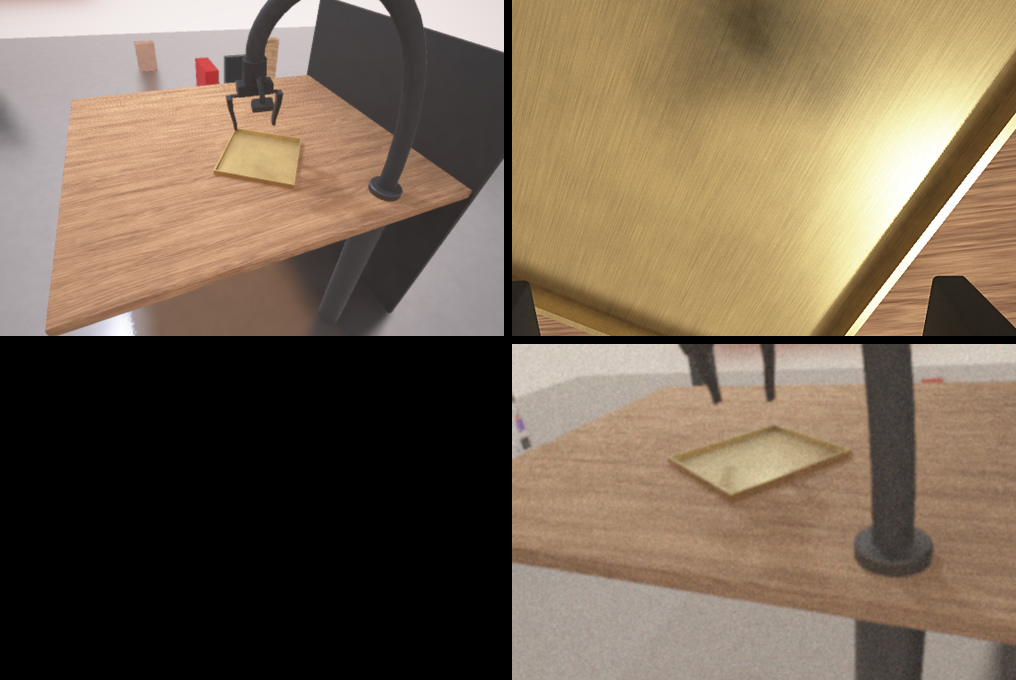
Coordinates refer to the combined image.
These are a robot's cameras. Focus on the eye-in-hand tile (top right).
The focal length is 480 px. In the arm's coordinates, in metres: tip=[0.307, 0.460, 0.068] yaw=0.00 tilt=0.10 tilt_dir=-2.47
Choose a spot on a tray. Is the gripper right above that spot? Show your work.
Tray: at (714, 153)
Going straight down, the gripper lands at: (745, 164)
Gap right in the image ≈ -0.014 m
Gap up in the image ≈ 0.006 m
Image right, in the arm's axes = (cos(yaw), sin(yaw)) = (cos(0.00), sin(0.00)) = (1.000, 0.000)
Image up, in the arm's axes = (-sin(yaw), cos(yaw)) = (0.000, 1.000)
Move = gap right × image right + gap up × image up = -0.014 × (1.000, 0.000) + 0.006 × (0.000, 1.000) = (-0.014, 0.006) m
New position = tip + move = (0.307, 0.460) + (-0.014, 0.006) = (0.293, 0.466) m
Length of the move = √((-0.014)² + 0.006²) = 0.015 m
Lined up (within 0.02 m)? 0.015 < 0.02, so yes
